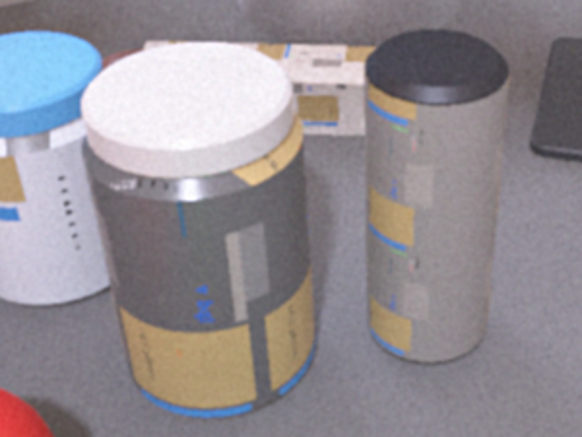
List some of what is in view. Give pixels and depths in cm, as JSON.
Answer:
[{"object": "jar", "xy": [22, 164], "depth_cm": 39.1}]

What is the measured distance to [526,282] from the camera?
43.5cm

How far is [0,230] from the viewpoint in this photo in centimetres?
41.2

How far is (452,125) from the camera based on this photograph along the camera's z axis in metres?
0.322

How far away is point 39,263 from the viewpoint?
422 mm

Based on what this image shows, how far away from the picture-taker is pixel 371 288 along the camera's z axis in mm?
391

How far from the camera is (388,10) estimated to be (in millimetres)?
617
